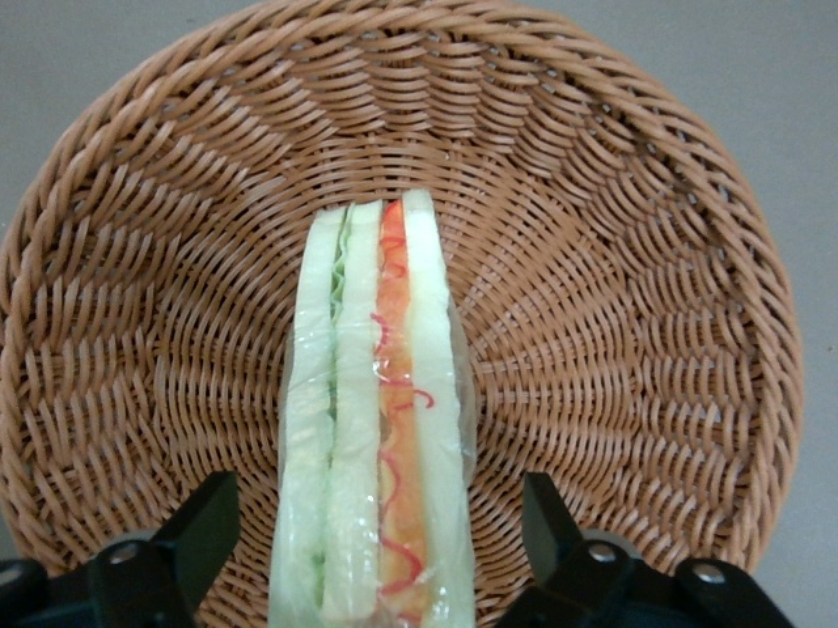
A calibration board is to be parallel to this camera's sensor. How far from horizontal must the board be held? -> 7 degrees.
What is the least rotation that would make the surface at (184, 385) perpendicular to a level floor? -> 83 degrees.
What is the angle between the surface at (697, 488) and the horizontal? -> 59 degrees.
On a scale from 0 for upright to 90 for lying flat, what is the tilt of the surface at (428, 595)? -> 60 degrees.
